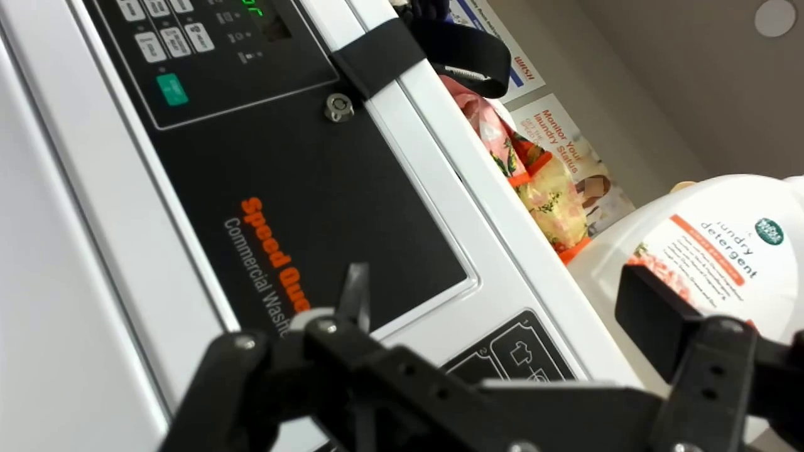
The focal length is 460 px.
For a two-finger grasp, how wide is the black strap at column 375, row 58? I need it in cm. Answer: about 4.1 cm
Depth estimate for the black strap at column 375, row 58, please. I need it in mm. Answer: about 337 mm
